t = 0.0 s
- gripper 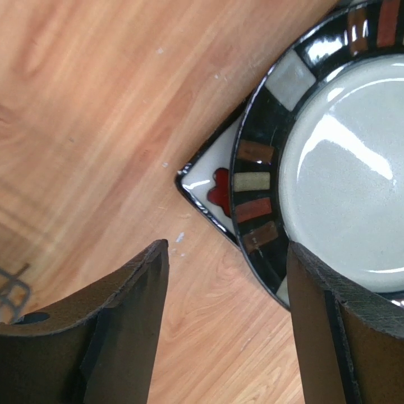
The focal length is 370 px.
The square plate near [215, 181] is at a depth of 24.5 centimeters.
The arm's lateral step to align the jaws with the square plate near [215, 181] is 0.9 centimeters to the left.
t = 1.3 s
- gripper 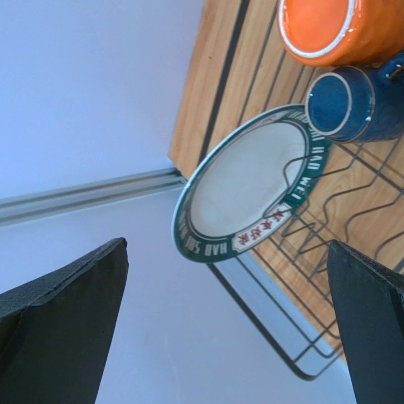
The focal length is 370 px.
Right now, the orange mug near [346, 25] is 20.9 centimeters from the gripper tips.
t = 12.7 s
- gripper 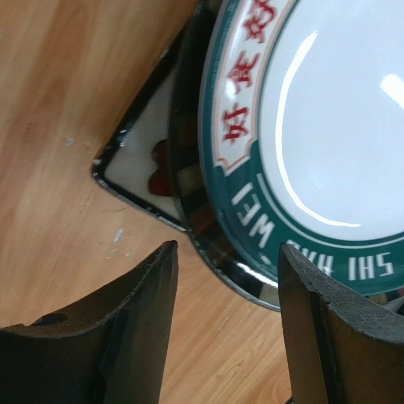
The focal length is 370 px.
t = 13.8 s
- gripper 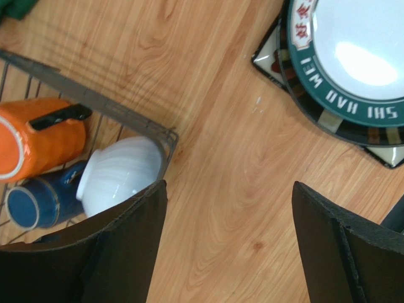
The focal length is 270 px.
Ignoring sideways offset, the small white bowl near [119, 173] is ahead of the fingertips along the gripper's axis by 7.0 centimeters.
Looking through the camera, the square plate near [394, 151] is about 30.4 centimeters away.
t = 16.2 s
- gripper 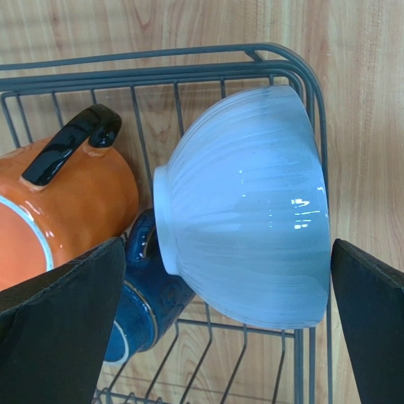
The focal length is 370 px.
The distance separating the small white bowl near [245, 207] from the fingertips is 2.5 centimeters.
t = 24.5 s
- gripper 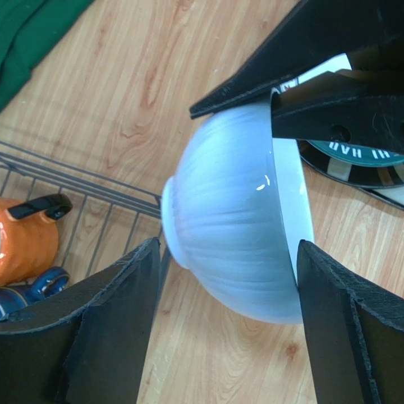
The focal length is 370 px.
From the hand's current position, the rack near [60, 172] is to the left.
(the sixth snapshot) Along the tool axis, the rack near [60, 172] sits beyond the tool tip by 21.4 centimeters.
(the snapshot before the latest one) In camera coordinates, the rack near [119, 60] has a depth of 25.3 centimeters.
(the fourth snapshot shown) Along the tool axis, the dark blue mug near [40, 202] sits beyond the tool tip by 6.6 centimeters.
